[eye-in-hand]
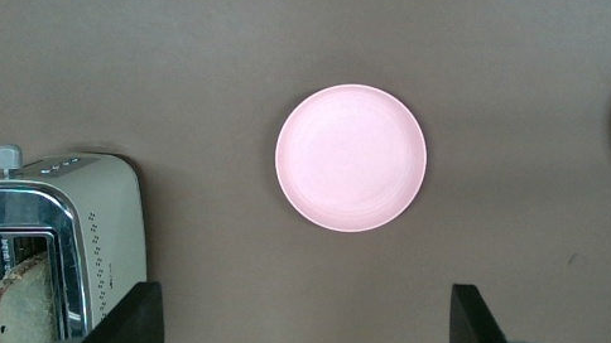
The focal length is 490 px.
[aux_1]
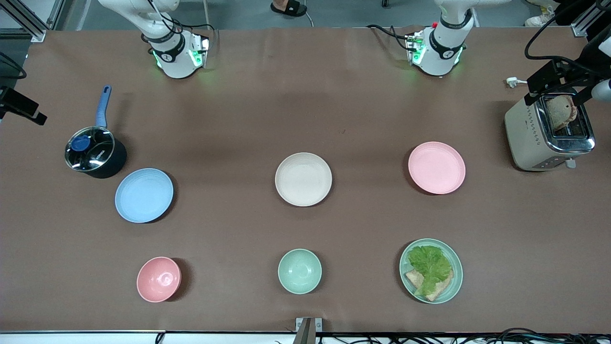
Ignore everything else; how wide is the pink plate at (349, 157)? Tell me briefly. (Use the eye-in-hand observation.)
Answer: Maybe 20.0 cm.
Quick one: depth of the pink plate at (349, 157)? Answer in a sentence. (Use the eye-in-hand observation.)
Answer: It's 66.5 cm away.
